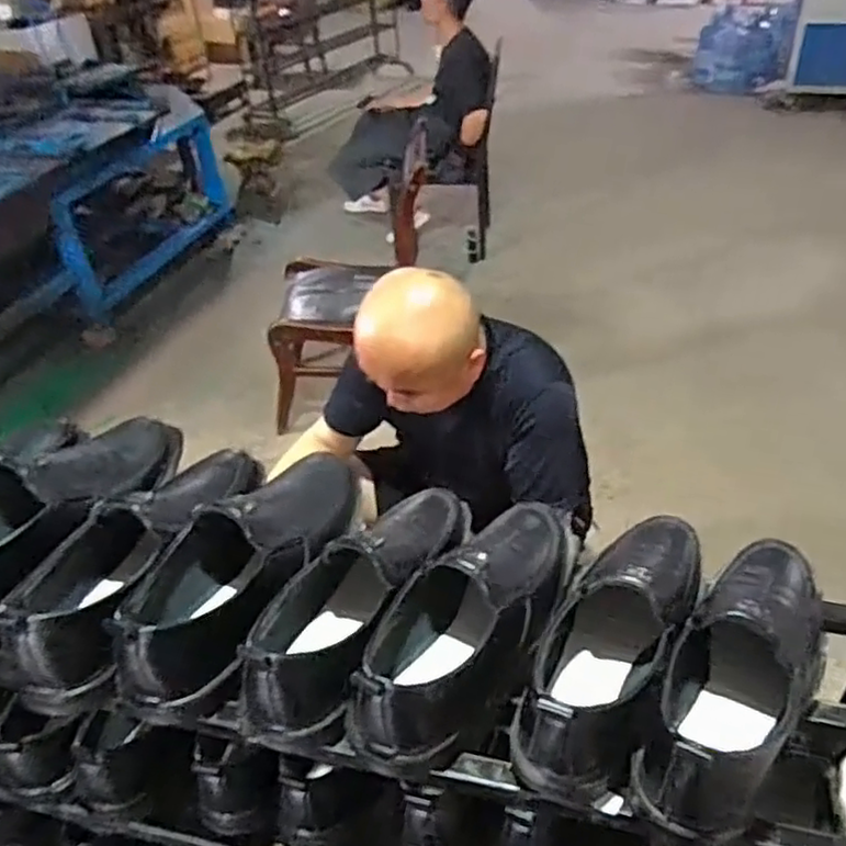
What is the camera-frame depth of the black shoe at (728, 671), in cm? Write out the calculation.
Edge pixels: (802, 555), (665, 829)
Real span across the line of sight ~ 22.4 cm
Apparent span = sqrt((802 - 665)**2 + (829 - 555)**2) = 306 px
Focal length ~ 750 px
Distance = focal length * real span / apparent span = 750 * 22.4 / 306 = 54.9 cm
